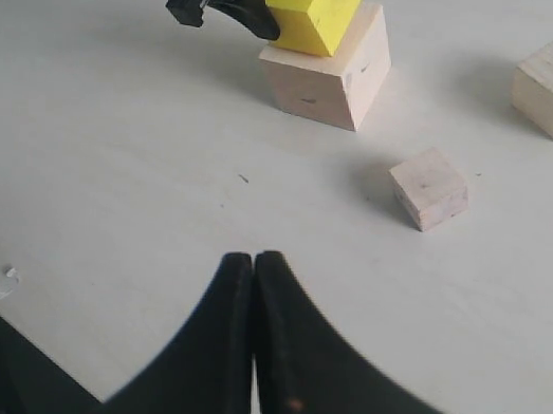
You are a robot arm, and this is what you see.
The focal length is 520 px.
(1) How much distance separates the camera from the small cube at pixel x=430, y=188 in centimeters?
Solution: Around 37.8 centimeters
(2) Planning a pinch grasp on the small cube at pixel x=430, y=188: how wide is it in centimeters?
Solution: Around 4.6 centimeters
